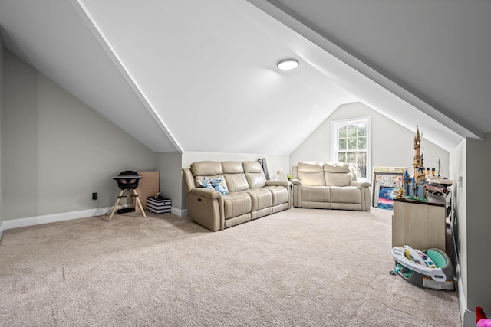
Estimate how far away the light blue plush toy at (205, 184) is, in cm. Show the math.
Endpoints: (197, 180), (212, 184)
Physical size ≈ 27.8 cm
Size in pixels = √((212 - 197)² + (184 - 180)²) = 16 px
Focal length ≈ 210 px
Distance = focal length · physical size / size in pixels = 210 · 27.8 / 16 = 364.9 cm
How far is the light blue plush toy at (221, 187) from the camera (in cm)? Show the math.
Endpoints: (215, 177), (225, 195)
Physical size ≈ 35.6 cm
Size in pixels = √((225 - 215)² + (195 - 177)²) = 21 px
Distance = focal length · physical size / size in pixels = 210 · 35.6 / 21 = 356.0 cm
